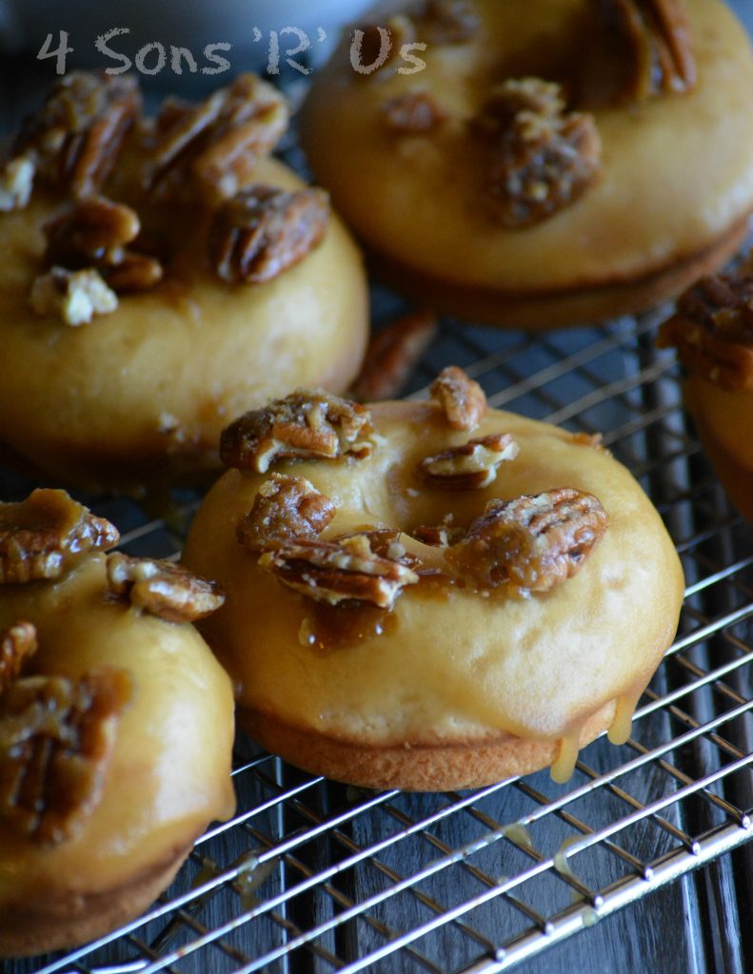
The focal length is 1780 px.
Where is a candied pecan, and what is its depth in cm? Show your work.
Pixel: (339, 572)
Edges: (259, 560), (417, 581)
Apparent span = sqrt((417 - 259)^2 + (581 - 560)^2) = 159 px
Physical span ≈ 2.7 cm
Depth = focal length * physical span / apparent span = 1780 * 2.7 / 159 = 30.2 cm
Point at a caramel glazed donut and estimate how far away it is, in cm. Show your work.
Pixel: (430, 590)
Edges: (188, 542), (672, 633)
Apparent span = sqrt((672 - 188)^2 + (633 - 542)^2) = 492 px
Physical span ≈ 8.4 cm
Depth = focal length * physical span / apparent span = 1780 * 8.4 / 492 = 30.4 cm
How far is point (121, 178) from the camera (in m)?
0.372
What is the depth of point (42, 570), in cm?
29.6
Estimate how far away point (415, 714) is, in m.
0.296
